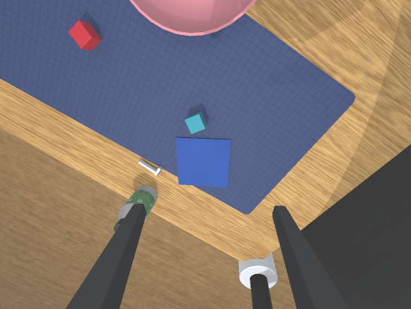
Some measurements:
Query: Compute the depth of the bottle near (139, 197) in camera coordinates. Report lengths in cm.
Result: 34.9
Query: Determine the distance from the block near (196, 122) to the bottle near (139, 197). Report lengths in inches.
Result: 7.1
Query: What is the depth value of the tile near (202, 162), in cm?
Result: 34.5
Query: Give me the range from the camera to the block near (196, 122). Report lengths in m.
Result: 0.295
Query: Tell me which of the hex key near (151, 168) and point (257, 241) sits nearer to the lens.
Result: hex key near (151, 168)
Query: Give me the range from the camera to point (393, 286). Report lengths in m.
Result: 0.364
